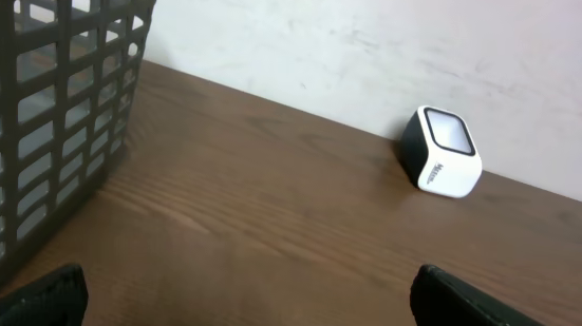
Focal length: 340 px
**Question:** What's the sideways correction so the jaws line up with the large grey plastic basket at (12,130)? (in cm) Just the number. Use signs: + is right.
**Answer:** -11.2

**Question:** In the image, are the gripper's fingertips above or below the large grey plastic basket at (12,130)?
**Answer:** below

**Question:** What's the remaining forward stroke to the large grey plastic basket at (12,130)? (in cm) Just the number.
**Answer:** 8.2

